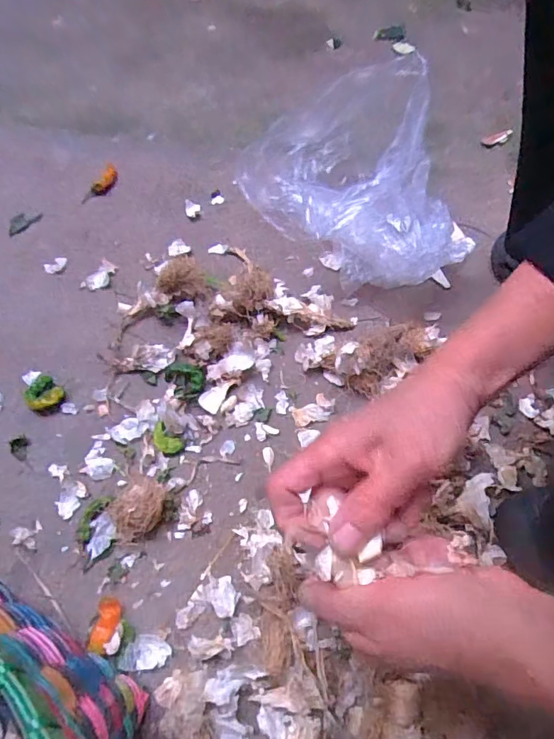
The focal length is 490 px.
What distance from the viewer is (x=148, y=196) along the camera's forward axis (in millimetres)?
659

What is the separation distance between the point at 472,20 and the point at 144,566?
100.7 cm

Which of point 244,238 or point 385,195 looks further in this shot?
point 244,238

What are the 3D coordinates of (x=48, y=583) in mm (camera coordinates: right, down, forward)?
(-214, 201, 456)

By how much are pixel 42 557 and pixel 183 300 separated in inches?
11.80

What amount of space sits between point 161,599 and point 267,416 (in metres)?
0.204

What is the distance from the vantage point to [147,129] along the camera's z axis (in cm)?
78.3

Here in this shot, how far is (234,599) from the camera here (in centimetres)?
43.9

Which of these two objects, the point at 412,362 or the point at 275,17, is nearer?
the point at 412,362

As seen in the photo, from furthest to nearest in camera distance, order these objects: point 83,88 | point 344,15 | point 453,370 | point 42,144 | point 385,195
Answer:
point 344,15 > point 83,88 > point 42,144 > point 385,195 > point 453,370

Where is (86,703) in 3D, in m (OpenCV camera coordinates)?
(-0.118, 0.208, 0.303)

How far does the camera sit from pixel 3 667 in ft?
0.798

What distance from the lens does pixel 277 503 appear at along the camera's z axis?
10.81 inches

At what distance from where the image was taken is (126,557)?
1.532 ft

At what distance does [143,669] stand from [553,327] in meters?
0.420

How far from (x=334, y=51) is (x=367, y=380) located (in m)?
0.651

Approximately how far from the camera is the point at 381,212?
1.668ft

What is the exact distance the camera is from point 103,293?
598mm

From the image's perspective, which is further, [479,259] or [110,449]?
[479,259]

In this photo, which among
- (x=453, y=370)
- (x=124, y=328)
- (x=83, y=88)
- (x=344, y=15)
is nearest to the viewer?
(x=453, y=370)

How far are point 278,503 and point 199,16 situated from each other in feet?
3.121

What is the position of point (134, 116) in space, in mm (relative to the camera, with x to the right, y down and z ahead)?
(-230, -407, 781)

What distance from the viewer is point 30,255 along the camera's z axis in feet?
2.039
